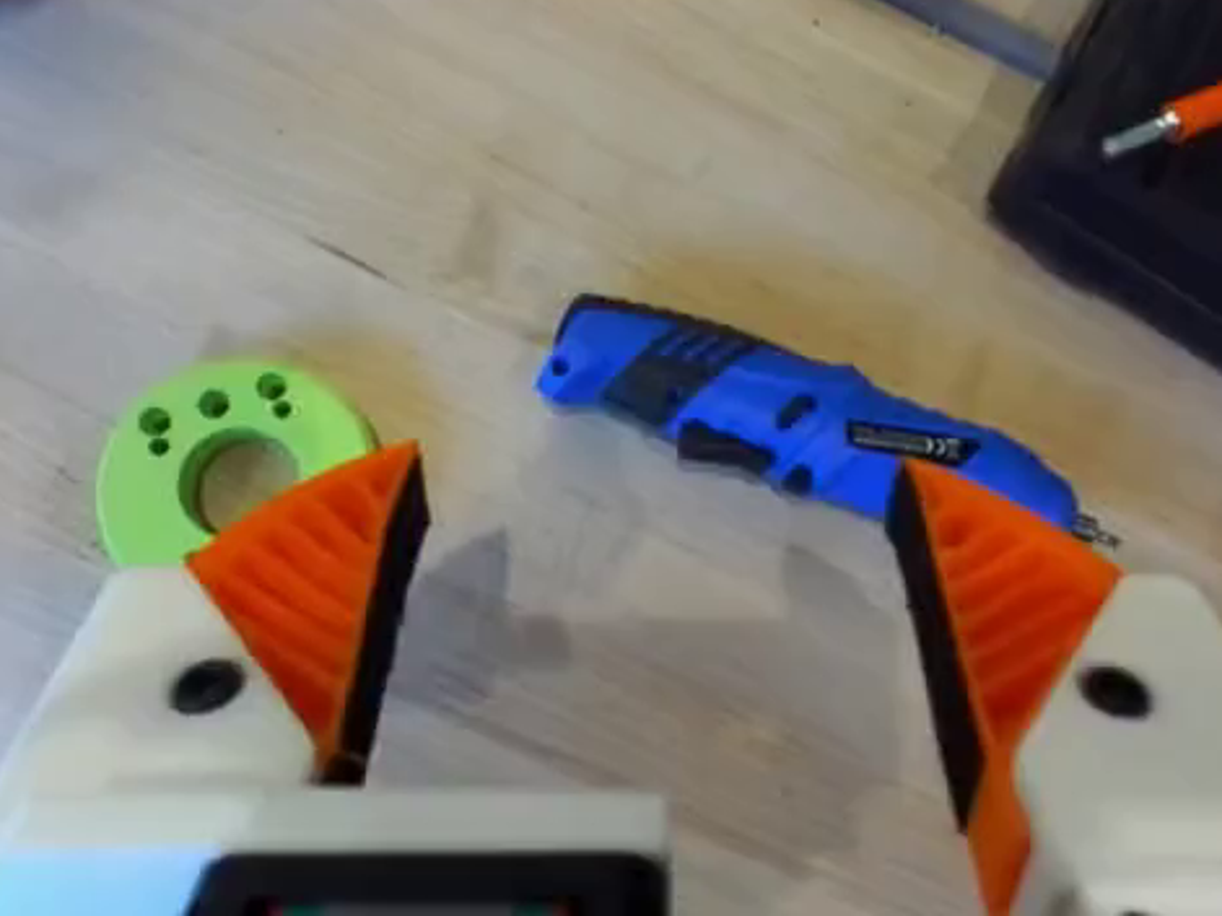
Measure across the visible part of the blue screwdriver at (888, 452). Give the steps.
Actual span ≈ 19.2 cm
Endpoints: (554, 343), (1081, 515)
Span in pixels = sqrt((1081 - 554)^2 + (515 - 343)^2) = 554 px
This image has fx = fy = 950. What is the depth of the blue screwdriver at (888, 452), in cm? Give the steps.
Distance = focal length * actual span / span in pixels = 950 * 19.2 / 554 = 32.9 cm
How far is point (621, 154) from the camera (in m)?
0.394
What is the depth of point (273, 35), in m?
0.379
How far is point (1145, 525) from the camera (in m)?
0.398
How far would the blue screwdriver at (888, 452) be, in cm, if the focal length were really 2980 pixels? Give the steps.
Distance = focal length * actual span / span in pixels = 2980 * 19.2 / 554 = 103.3 cm
